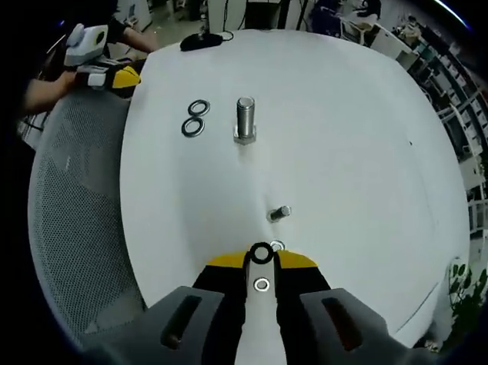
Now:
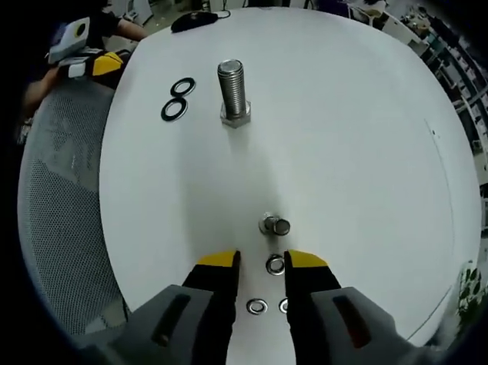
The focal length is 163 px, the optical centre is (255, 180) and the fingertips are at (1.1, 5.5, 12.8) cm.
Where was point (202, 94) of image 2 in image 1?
[216, 115]
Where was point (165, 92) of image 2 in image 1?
[182, 110]
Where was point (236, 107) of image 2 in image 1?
[246, 130]
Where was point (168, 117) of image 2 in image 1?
[188, 134]
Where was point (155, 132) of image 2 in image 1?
[176, 146]
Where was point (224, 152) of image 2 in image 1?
[236, 164]
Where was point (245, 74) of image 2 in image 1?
[255, 107]
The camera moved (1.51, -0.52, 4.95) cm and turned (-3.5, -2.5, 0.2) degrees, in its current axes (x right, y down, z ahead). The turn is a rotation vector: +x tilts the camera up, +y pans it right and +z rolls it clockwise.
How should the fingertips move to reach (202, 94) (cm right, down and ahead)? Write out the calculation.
In image 1: (216, 115)
Lens distortion: too large to triangulate
Depth by eye ≈ 16.8 cm
Right of the camera ≈ -6.3 cm
Down from the camera ≈ -10.4 cm
From the fingertips = (right, down, depth) − fingertips = (-6.3, -10.4, 16.8) − (1.1, 5.5, 12.8) = (-7.4, -15.9, 4.0) cm
Between the fingers? no
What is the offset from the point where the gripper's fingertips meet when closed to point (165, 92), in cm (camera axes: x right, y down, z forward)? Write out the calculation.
In image 1: (182, 110)
Lens distortion: too large to triangulate
Depth by eye ≈ 17.2 cm
Right of the camera ≈ -12.2 cm
Down from the camera ≈ -11.9 cm
From the fingertips = (right, down, depth) − fingertips = (-12.2, -11.9, 17.2) − (1.1, 5.5, 12.8) = (-13.3, -17.4, 4.4) cm
Between the fingers? no
